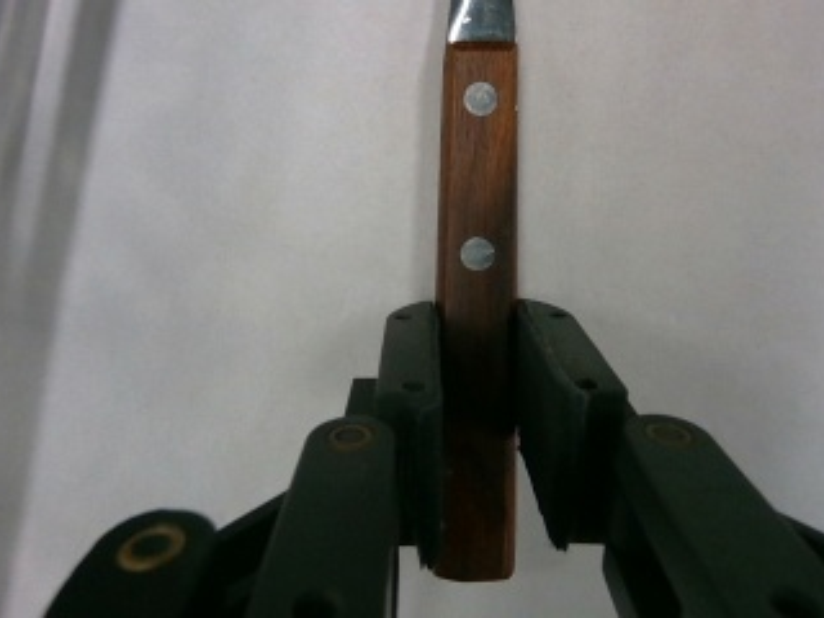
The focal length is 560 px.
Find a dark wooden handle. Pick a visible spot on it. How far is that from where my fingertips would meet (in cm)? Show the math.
Where the fingertips would meet: at (477, 346), depth: about 11.4 cm
Dark wooden handle: at (477, 209), depth: about 9.0 cm
Forward = object depth - fingertip depth = 9.0 - 11.4 = -2.4 cm
Right of the fingertips: about -0.2 cm
Down from the fingertips: about -2.3 cm
Total distance = sqrt(forward^2 + right^2 + down^2) = sqrt((-2.4)^2 + (-0.2)^2 + (-2.3)^2) = 3.3 cm
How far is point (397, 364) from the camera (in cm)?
7.7
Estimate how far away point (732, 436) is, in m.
0.111
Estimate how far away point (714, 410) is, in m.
0.111
